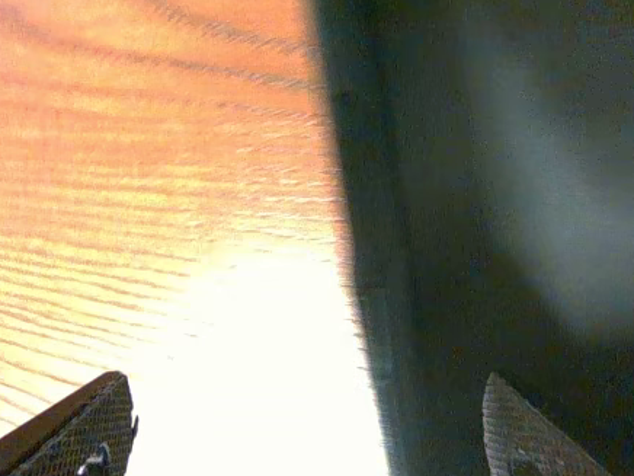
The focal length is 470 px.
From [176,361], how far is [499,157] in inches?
6.09

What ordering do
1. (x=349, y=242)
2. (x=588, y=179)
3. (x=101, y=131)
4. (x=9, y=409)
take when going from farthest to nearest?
(x=9, y=409)
(x=101, y=131)
(x=349, y=242)
(x=588, y=179)

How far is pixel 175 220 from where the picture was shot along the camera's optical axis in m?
0.197

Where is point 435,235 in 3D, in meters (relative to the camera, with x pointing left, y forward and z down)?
(-0.041, 0.167, -0.001)

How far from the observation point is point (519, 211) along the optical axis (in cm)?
15.8

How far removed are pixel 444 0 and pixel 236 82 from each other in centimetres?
7.9

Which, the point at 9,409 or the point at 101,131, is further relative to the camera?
the point at 9,409

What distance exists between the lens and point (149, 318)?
8.17 inches

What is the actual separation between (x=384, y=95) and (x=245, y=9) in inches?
2.48

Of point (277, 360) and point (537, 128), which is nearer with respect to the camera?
point (537, 128)

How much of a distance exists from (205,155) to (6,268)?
127mm

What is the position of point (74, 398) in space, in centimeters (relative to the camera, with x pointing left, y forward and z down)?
(4.2, 8.0, 2.8)

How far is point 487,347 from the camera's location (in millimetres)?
167

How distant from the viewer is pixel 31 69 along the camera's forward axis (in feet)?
0.681

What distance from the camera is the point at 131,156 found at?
0.199m

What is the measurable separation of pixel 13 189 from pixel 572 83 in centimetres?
23.8

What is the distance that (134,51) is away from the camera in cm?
19.1

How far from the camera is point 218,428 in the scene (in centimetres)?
20.5

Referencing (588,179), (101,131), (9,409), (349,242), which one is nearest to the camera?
(588,179)

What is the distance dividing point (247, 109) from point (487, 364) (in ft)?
0.420

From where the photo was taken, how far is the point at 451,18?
155mm

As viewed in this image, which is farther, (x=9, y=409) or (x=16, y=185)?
(x=9, y=409)

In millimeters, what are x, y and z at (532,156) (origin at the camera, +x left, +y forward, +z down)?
(-70, 154, -26)
